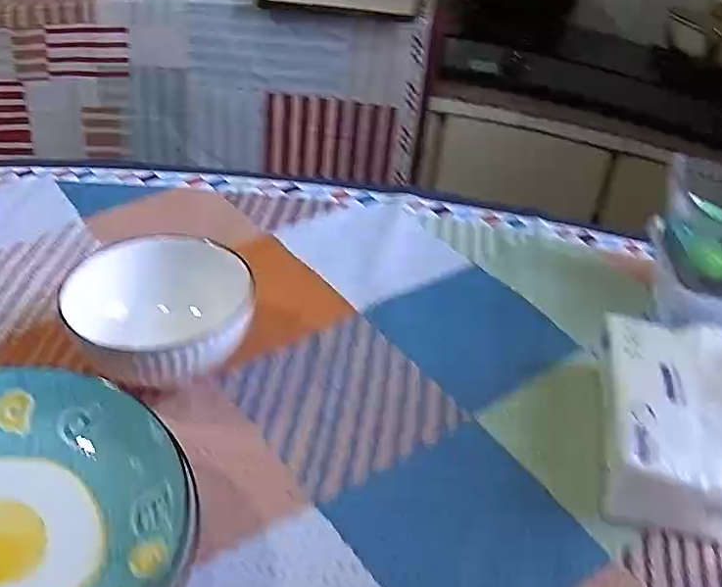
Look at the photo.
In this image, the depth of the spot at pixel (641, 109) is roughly 1328 millimeters.
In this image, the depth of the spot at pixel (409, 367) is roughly 484 millimeters.
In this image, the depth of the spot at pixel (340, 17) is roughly 1265 millimeters.
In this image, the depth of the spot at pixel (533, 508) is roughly 395 millimeters.
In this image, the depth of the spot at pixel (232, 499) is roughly 381 millimeters.
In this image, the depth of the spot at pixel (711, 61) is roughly 1341 millimeters.
